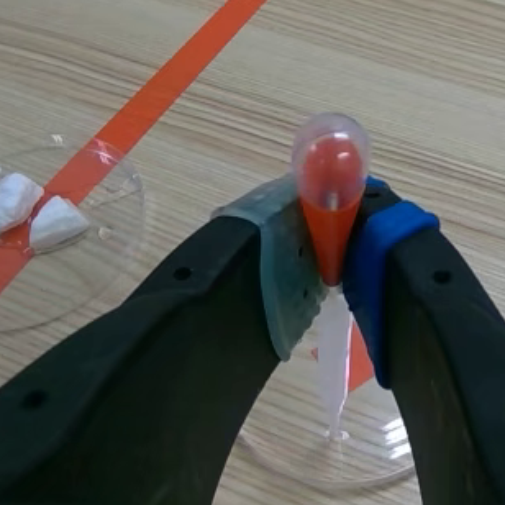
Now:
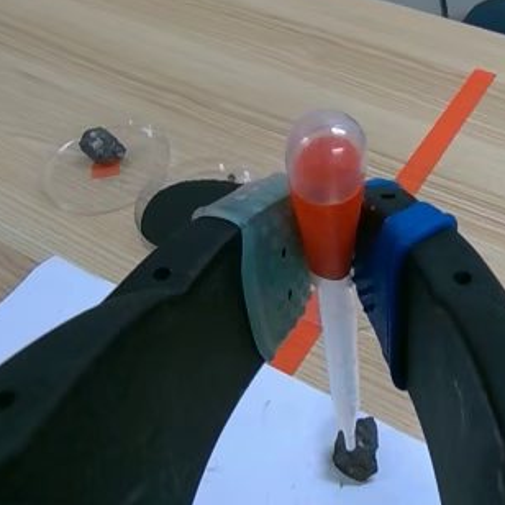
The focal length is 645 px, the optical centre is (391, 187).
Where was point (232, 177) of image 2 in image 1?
out of view
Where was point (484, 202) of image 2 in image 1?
[268, 117]
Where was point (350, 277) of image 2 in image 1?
on the gripper
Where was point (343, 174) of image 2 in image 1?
moved
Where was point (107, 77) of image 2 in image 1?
out of view
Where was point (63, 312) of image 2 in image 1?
out of view
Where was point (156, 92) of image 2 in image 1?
out of view
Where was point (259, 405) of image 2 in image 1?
out of view
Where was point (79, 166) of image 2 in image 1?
out of view
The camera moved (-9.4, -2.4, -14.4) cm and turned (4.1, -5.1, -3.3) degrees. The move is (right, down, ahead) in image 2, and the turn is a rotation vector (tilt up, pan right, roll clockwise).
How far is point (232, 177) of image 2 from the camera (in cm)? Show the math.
In image 1: out of view, so can't triangulate
Depth by eye ≈ 46.3 cm
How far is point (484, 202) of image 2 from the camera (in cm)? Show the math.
In image 1: (268, 117)
Lens distortion: small
Without the rotation = (268, 117) rotated by (-4.1, 5.1, 3.3) degrees = (330, 159)
Parallax in x = 330 - 484 = -154 px
Pixels from centre = 330 - 391 = -61 px
Depth = (focal length · move right - pixels from centre · move ahead) / parallax = (645 · (-9.4) - (-61) · (-14.4)) / (-154) = (-6063 - 878.4) / (-154) = -6941.4 / (-154) = 45.1 cm
